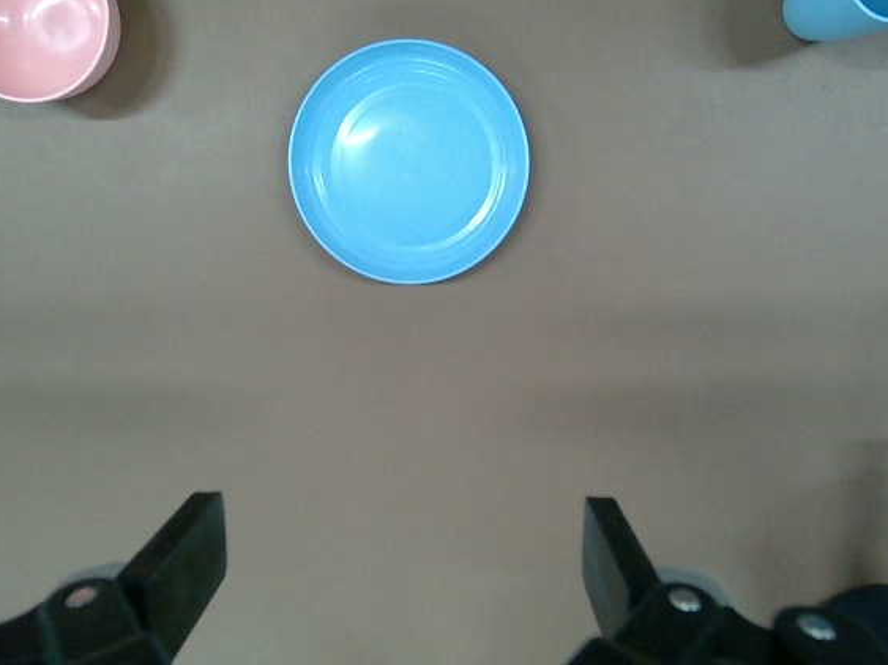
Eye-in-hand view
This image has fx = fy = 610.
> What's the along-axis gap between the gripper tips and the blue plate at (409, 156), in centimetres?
37.3
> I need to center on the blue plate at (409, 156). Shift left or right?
left
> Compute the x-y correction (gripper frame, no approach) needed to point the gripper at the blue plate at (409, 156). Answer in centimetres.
left: 2.1, then up: 13.0
